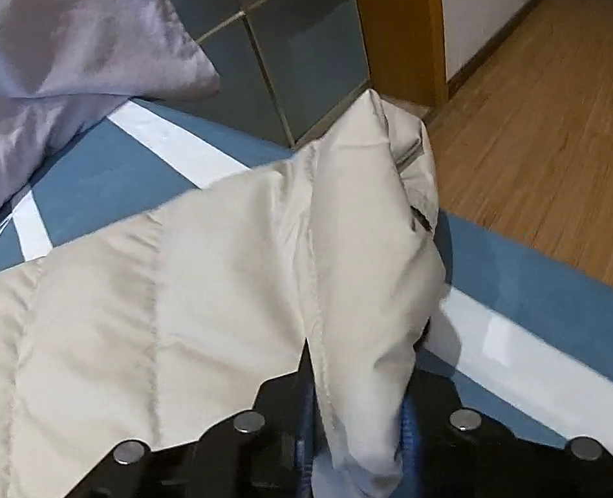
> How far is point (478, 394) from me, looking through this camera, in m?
Estimated at 0.116 m.
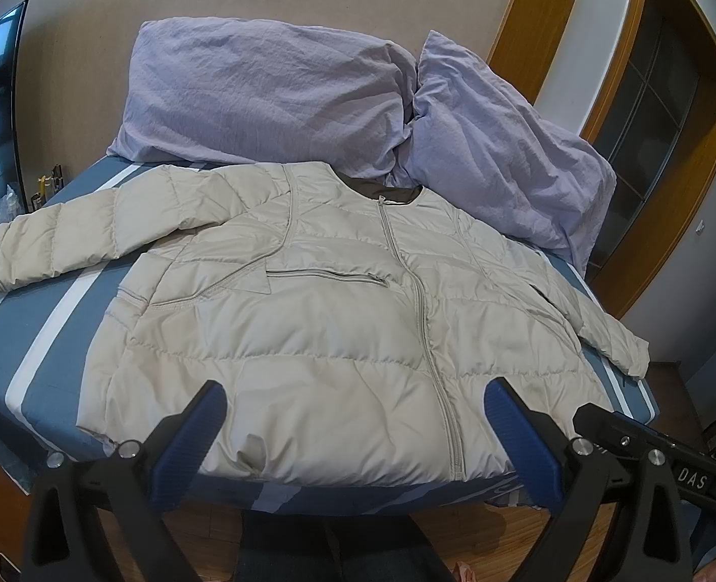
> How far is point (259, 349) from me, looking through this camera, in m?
Estimated at 0.230 m.
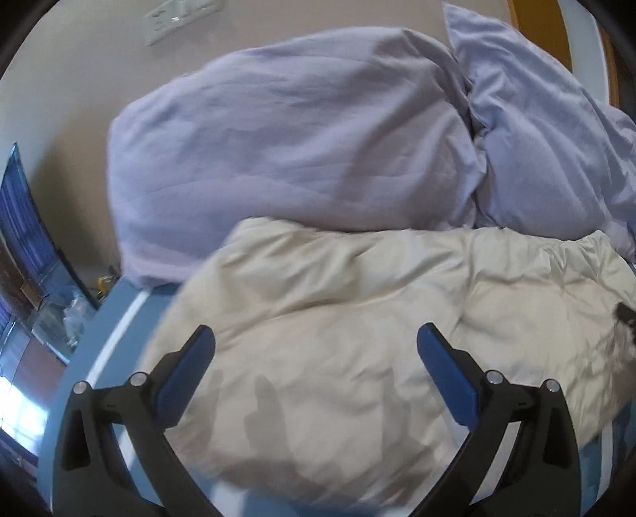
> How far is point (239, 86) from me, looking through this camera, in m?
Estimated at 0.217 m.
